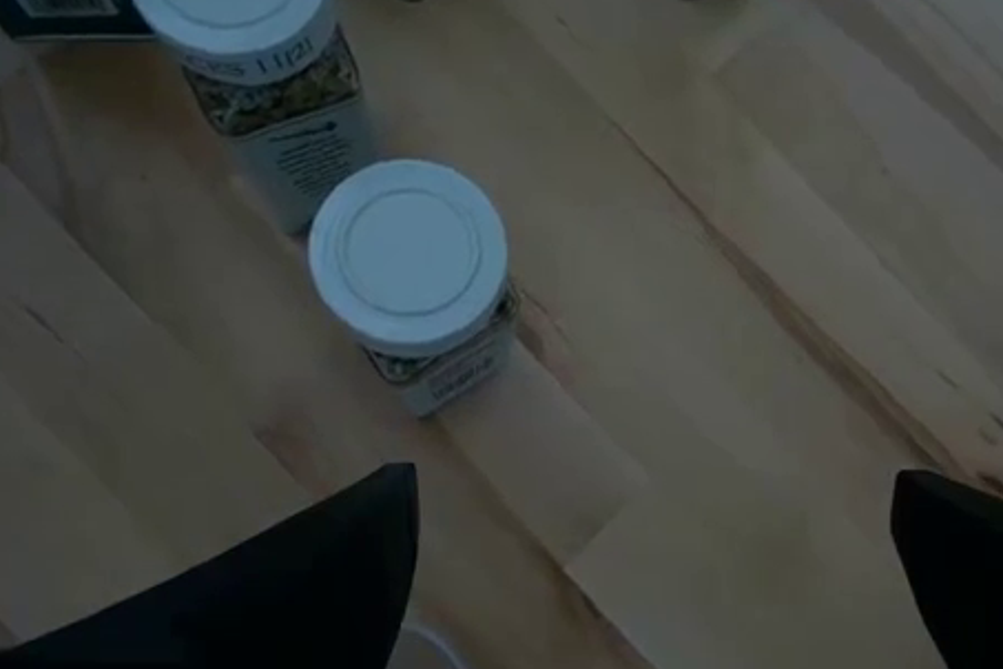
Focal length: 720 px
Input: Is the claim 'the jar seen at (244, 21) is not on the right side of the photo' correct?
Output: Yes
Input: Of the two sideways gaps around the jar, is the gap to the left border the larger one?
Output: No
